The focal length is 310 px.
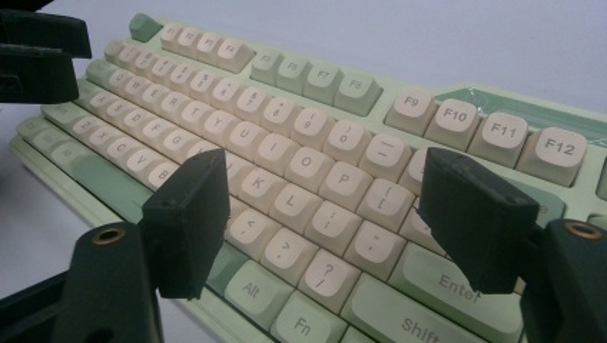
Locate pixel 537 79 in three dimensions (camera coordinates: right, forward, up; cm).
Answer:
(13.8, 18.2, 5.4)

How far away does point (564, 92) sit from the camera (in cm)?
17.3

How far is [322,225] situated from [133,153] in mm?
111

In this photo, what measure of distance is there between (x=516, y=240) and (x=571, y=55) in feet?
0.61

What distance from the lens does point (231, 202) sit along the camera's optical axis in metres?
0.14

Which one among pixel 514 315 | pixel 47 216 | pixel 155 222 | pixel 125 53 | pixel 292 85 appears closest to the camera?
pixel 155 222

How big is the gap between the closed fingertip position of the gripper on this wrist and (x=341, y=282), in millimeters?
33

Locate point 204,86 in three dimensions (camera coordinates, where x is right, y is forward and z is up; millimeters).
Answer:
(-57, 178, 49)

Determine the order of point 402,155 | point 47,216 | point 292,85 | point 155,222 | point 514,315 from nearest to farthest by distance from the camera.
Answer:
point 155,222
point 514,315
point 402,155
point 292,85
point 47,216

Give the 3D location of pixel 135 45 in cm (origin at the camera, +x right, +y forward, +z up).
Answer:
(-12.4, 22.9, 9.4)

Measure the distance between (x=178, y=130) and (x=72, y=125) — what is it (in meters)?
0.08

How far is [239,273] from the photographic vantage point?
120 mm

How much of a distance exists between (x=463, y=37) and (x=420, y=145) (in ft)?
0.41

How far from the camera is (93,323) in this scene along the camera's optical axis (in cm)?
4.6

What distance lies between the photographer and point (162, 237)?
0.07 m

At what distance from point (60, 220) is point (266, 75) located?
0.496 ft

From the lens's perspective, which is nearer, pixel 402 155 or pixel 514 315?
pixel 514 315

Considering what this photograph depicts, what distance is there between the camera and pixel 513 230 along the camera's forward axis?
67 millimetres

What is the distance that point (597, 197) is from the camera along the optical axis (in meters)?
0.11

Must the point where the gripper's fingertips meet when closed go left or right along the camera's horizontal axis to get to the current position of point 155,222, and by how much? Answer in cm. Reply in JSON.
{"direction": "left", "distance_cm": 4.1}

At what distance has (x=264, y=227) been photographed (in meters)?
0.13

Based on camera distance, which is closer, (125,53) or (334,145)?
(334,145)

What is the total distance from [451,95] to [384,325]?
0.350 feet

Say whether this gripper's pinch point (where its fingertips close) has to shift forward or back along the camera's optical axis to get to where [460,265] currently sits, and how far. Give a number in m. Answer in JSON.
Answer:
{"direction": "back", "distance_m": 0.033}

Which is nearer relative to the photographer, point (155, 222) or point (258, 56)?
point (155, 222)

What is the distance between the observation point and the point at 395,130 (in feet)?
0.47

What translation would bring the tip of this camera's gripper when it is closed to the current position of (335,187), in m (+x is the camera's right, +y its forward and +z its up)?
(0.005, 0.018, 0.000)
